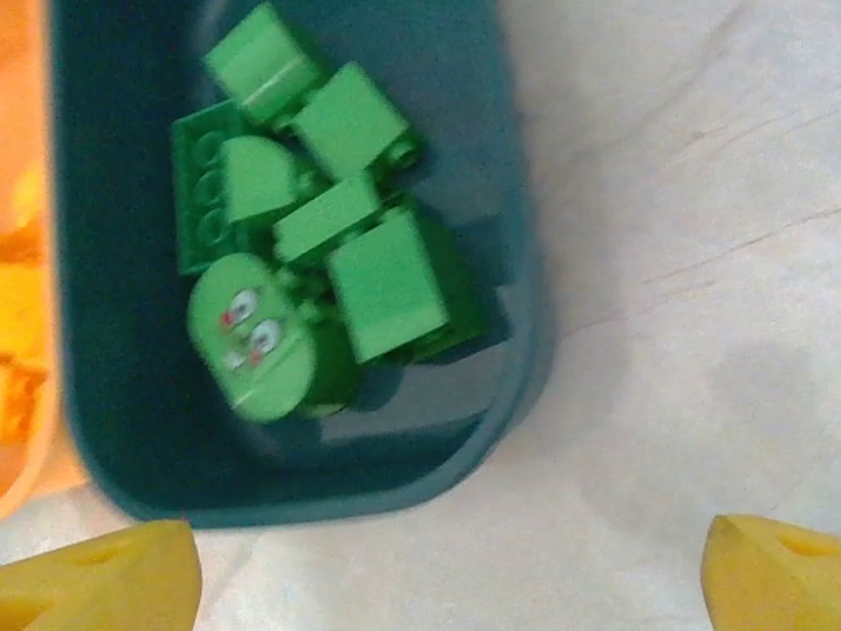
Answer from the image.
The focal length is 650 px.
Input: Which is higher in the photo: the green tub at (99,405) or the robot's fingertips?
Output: the green tub at (99,405)
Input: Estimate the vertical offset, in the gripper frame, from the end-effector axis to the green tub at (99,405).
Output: down 2.1 inches
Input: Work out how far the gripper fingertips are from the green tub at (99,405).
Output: 6.6 inches
